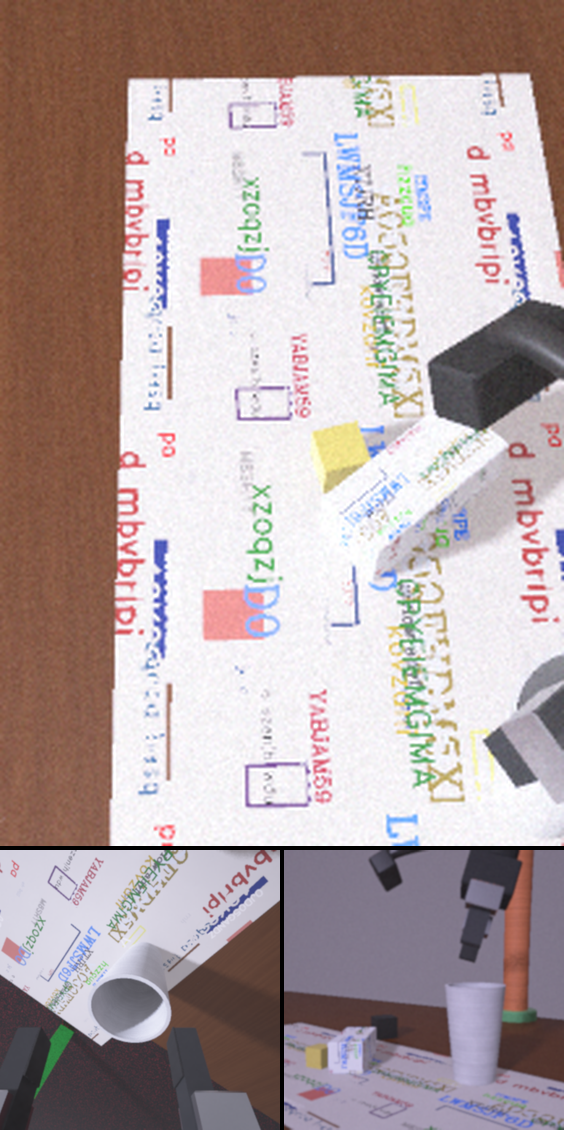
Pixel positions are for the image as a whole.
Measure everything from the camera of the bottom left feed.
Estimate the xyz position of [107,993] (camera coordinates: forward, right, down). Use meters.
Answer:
(0.187, -0.033, 0.003)

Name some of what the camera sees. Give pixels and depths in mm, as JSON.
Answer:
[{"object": "cup", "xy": [132, 998], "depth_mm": 213}]

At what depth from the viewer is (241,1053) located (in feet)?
0.994

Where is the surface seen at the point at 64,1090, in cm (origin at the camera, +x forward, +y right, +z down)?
(197.0, -81.2, 108.3)

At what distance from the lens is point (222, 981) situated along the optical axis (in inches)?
9.70

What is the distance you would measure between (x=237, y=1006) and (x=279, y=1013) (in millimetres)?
51

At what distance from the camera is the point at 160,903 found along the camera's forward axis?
0.208 metres

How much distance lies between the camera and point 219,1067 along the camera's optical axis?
0.326 metres

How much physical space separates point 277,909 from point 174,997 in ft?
0.463

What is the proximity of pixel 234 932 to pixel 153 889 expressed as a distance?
3.87 inches

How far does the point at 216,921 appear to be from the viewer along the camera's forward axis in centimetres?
21.1

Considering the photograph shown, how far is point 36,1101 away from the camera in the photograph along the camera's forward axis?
2196 millimetres

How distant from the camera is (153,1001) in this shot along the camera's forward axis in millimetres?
199

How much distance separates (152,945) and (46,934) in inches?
5.54

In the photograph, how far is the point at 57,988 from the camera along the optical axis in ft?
0.936

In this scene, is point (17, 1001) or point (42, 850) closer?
point (42, 850)
